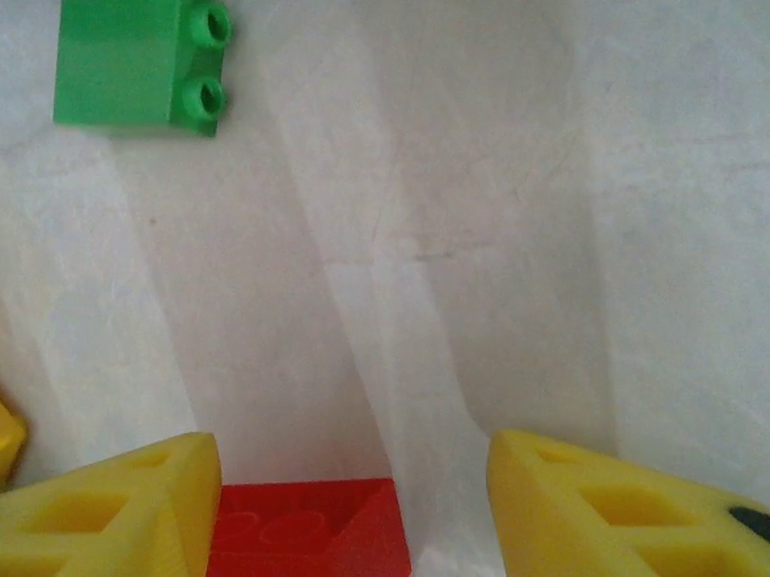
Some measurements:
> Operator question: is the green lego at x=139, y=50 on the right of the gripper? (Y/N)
N
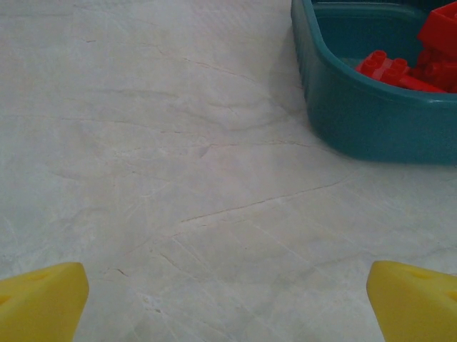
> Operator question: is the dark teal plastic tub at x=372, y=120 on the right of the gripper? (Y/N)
Y
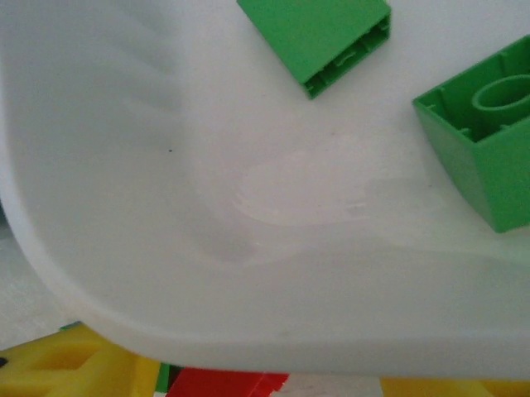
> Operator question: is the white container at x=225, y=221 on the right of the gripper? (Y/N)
N
